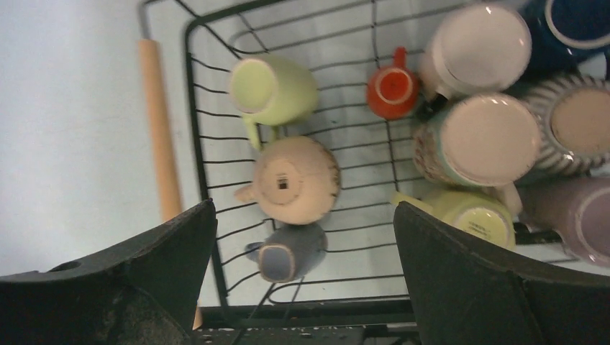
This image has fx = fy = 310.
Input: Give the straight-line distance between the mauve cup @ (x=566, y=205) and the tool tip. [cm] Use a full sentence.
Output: Measured from the fingertips, the mauve cup @ (x=566, y=205) is 27.8 cm away.
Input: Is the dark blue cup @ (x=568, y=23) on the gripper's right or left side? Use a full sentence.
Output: Relative to my fingers, the dark blue cup @ (x=568, y=23) is on my right.
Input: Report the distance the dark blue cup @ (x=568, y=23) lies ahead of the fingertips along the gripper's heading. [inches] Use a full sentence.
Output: Counting only the direction the gripper points, the dark blue cup @ (x=568, y=23) is ahead of the jaw tips by 7.9 in.
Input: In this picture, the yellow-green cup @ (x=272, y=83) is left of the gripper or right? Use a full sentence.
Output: Relative to the end effector, the yellow-green cup @ (x=272, y=83) falls on the left.
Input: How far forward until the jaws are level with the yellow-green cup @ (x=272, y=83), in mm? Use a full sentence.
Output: The yellow-green cup @ (x=272, y=83) lies ahead of the gripper tips, along the gripper axis, by 179 mm.
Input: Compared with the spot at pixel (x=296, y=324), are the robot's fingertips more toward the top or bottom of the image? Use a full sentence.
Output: The robot's fingertips are nearer the top of the image than the spot at pixel (x=296, y=324).
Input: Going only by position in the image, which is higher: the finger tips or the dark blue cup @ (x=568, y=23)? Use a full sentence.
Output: The dark blue cup @ (x=568, y=23) is higher in the image.
